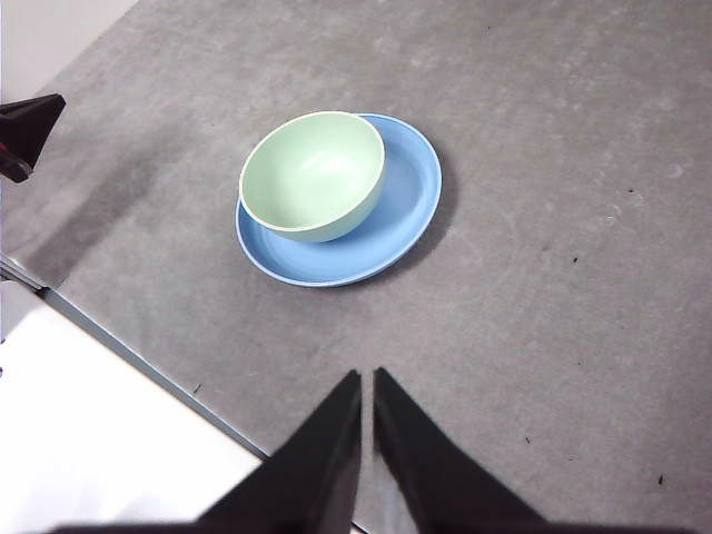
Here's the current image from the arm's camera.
point [92, 336] depth - 48.3cm
the plate at [406, 211] z distance from camera - 45.6cm
3D dist point [47, 361] to the bowl at [313, 174] - 31.0cm
the bowl at [313, 174] range from camera - 49.2cm
point [563, 107] compared to point [348, 52], nearer - point [563, 107]
